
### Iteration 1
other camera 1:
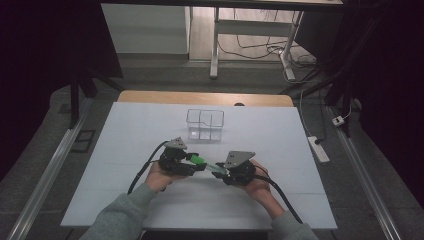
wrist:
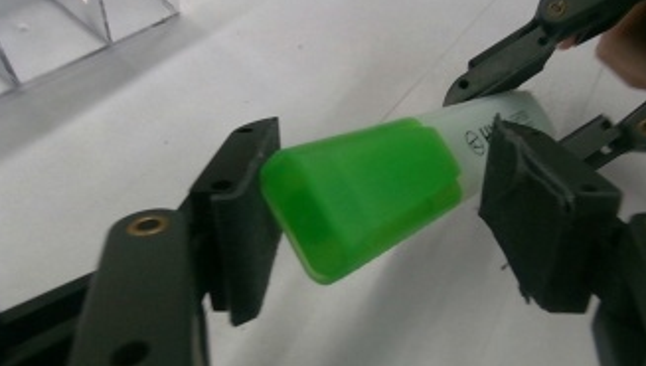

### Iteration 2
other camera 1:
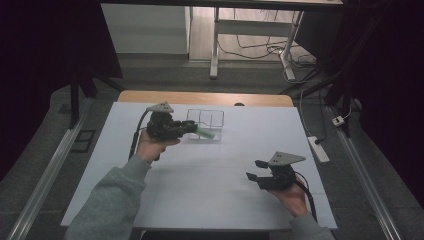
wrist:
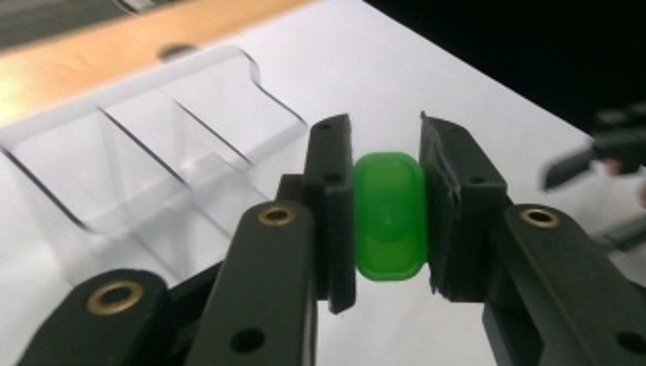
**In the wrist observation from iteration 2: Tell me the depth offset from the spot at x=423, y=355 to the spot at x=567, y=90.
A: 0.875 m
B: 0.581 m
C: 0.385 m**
B

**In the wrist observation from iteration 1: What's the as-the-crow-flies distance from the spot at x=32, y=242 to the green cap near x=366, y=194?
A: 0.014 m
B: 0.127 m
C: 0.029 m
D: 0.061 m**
B

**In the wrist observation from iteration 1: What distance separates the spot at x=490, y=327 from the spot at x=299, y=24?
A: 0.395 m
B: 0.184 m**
B

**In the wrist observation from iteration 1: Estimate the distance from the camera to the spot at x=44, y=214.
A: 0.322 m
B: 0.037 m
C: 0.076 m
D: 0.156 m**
D

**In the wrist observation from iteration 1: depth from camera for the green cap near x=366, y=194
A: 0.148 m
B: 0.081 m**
B

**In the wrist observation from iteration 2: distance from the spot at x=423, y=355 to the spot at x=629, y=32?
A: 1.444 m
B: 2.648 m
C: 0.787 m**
C

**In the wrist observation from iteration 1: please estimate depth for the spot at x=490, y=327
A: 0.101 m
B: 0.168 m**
B

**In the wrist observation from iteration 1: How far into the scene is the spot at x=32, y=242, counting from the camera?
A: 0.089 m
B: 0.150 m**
B

